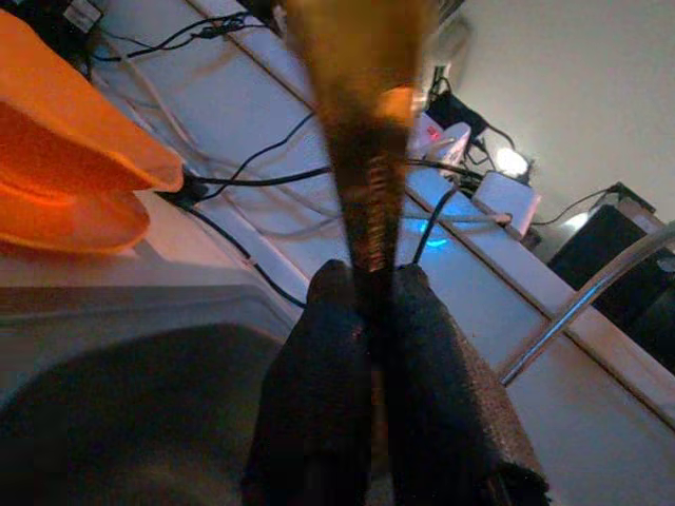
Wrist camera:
The surface at x=243, y=272 appears at a camera distance of 47.6 cm.
From the viewpoint of this photo, the surface at x=81, y=221 is 26.9 cm away.
The surface at x=269, y=35 lies at roughly 52.7 cm from the camera.
Of the surface at x=68, y=139 and the surface at x=332, y=346, the one in front from the camera's view is the surface at x=332, y=346.
